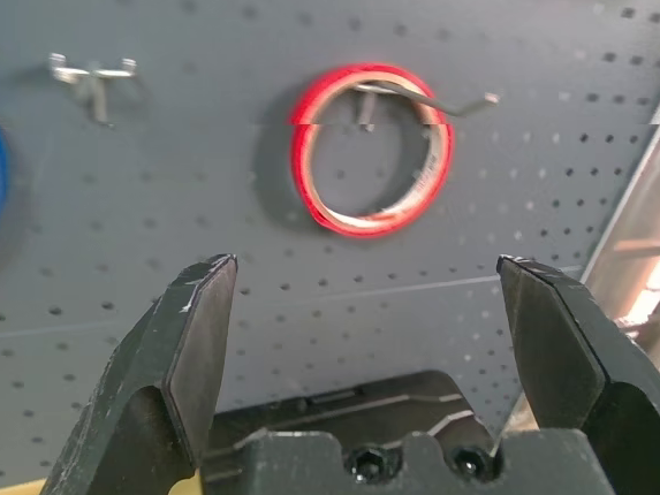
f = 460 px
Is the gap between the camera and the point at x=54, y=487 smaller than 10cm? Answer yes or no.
yes

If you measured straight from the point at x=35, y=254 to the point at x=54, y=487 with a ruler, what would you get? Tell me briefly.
Straight-line distance, the point at x=35, y=254 to the point at x=54, y=487: 192mm.

